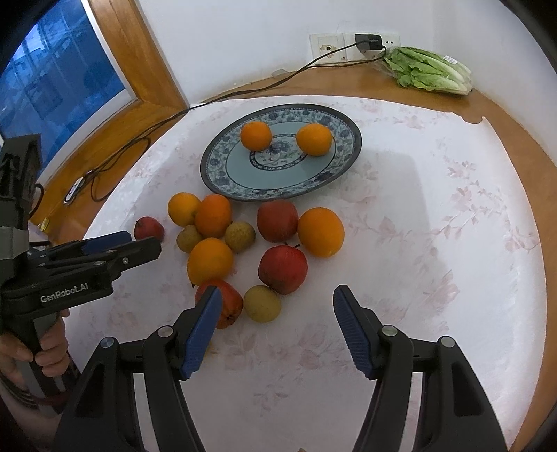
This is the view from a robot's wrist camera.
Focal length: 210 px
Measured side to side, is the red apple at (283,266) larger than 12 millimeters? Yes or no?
yes

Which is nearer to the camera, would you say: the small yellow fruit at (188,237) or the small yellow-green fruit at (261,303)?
the small yellow-green fruit

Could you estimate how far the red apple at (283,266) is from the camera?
13 centimeters

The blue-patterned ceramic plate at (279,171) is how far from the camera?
20 centimeters

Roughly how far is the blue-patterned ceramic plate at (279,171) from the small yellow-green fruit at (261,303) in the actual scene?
13 centimeters

